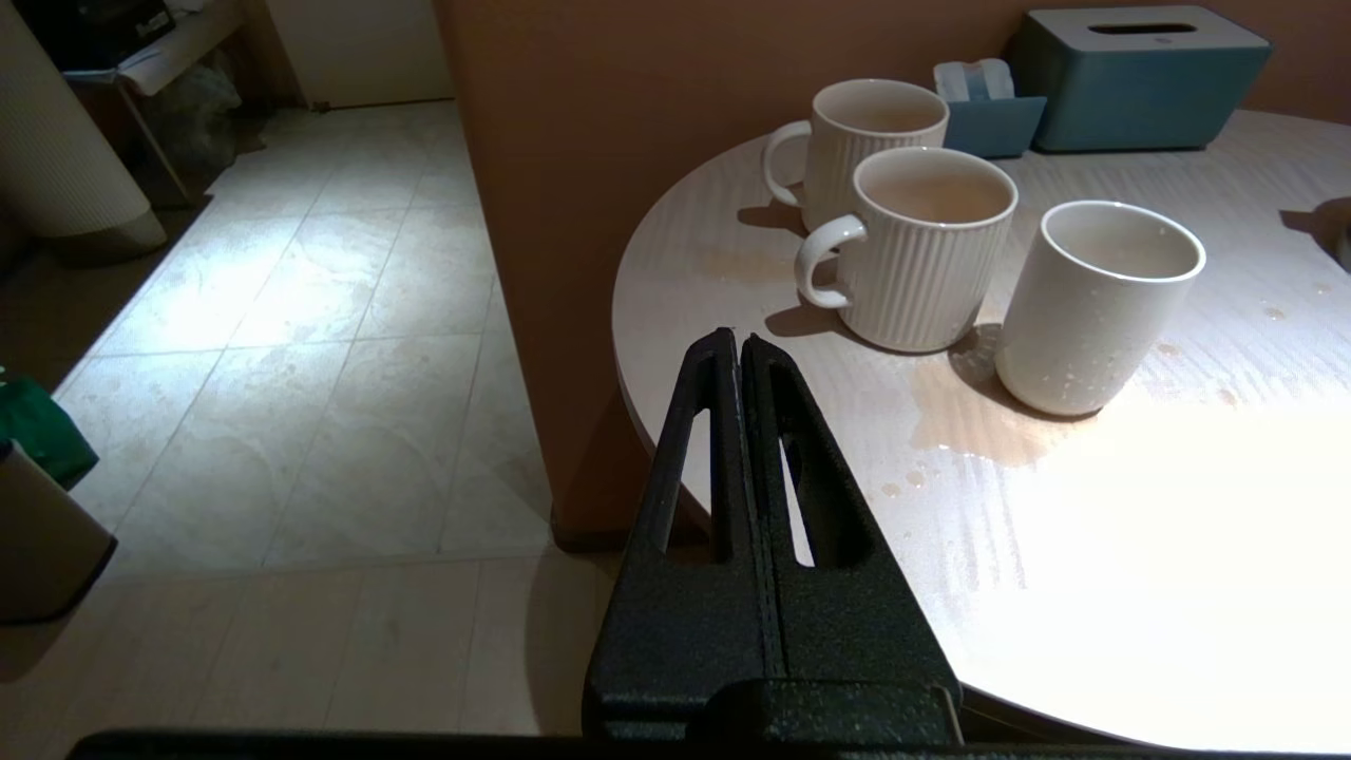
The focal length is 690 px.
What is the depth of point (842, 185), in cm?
47.8
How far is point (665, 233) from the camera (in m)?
0.540
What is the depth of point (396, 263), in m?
1.840
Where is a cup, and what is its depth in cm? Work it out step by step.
Location: (1067, 293)
Endpoints: (1056, 414), (1136, 207)
Size in the image = sqrt((1136 - 1056)^2 + (414 - 207)^2) = 222 px
Physical size ≈ 12.0 cm
Distance from the camera = focal length * physical size / size in the image = 690 * 12.0 / 222 = 37.3 cm
